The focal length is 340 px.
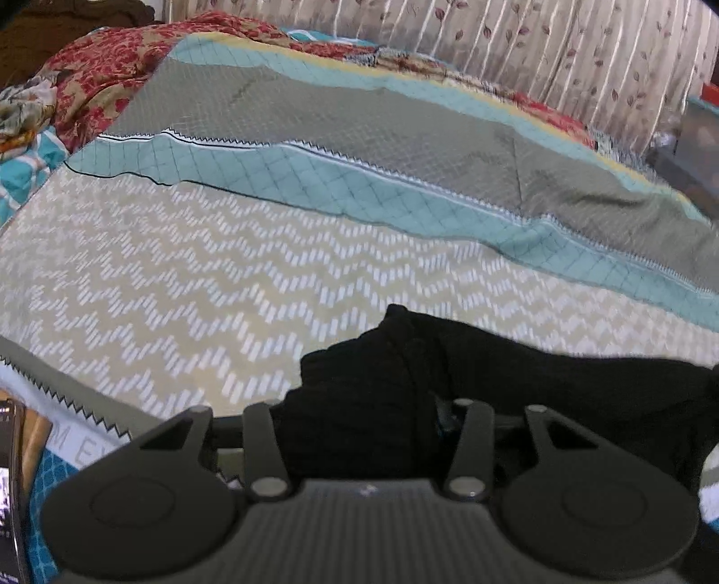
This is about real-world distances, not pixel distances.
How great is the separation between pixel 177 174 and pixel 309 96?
240mm

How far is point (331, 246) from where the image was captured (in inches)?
11.98

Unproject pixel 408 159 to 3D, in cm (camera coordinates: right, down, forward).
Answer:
(5.0, -19.1, 39.8)

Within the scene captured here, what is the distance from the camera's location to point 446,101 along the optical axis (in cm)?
49.3

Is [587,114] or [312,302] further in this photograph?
[587,114]

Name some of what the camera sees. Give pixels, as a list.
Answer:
- pants (450, 382)

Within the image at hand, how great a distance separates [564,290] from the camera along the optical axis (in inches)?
13.37

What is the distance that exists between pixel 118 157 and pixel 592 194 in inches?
28.37

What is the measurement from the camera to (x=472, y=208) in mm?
385

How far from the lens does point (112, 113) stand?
1.233 feet

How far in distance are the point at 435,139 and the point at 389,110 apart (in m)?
0.091

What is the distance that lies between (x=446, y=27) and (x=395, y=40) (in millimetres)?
180

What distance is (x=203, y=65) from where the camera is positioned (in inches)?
17.06

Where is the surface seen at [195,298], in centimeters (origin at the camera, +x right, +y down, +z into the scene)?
(-12.8, -0.8, 22.3)

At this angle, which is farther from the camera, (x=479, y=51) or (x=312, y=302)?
(x=479, y=51)

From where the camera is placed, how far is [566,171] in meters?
0.448

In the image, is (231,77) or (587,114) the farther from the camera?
(587,114)

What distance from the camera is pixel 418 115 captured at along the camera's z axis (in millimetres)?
453
